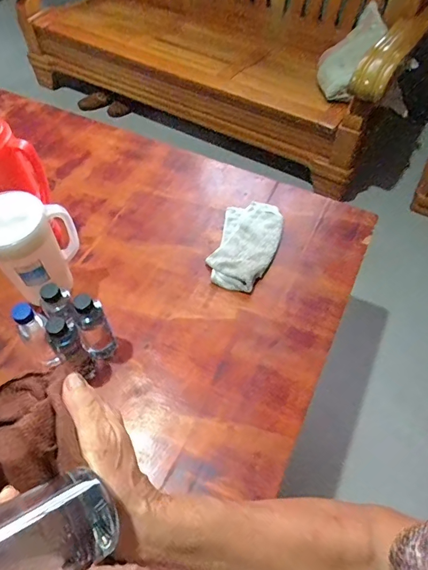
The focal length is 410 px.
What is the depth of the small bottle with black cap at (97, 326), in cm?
75.2
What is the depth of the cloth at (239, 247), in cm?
95.0
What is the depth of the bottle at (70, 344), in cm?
73.5
